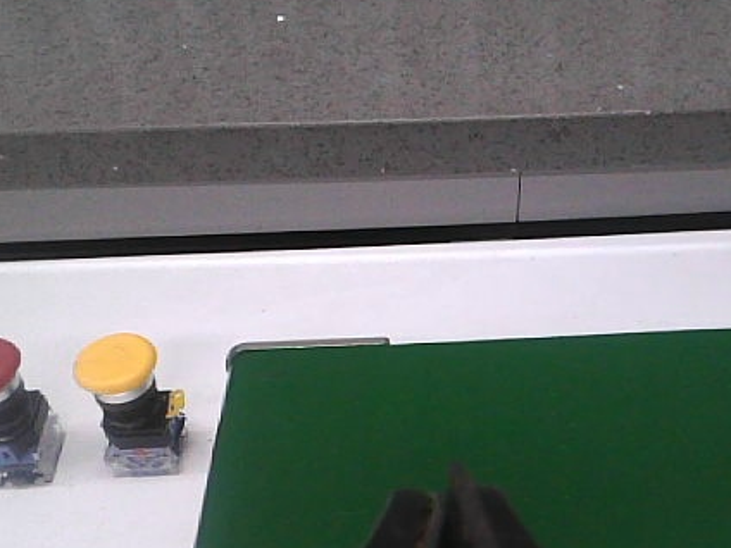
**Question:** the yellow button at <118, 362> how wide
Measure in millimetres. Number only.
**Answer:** 36

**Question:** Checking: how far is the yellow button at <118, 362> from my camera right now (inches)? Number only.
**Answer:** 15.9

